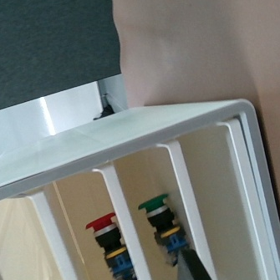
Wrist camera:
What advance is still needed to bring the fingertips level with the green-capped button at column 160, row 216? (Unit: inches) 8.2 in
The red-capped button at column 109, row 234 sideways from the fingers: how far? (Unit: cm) 1.7 cm right
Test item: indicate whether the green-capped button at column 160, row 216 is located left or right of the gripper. right
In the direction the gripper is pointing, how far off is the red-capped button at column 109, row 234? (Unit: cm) 19.0 cm
